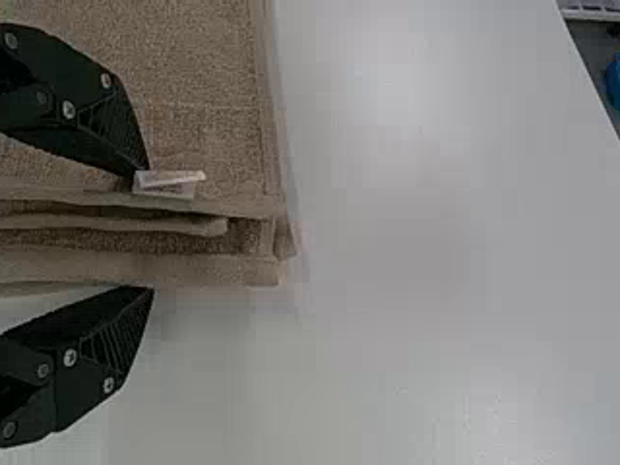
- From where this photo was taken, how far away is the spot at <188, 233>? Answer in centimetres.
- About 19.2 centimeters
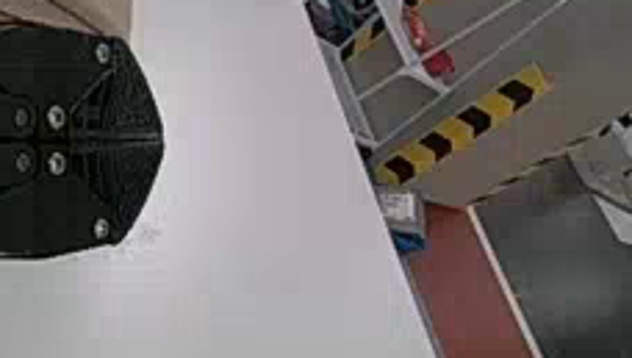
- From where this photo was taken, how far away is the spot at <500, 170>? Answer in centimetres.
- About 279.3 centimeters
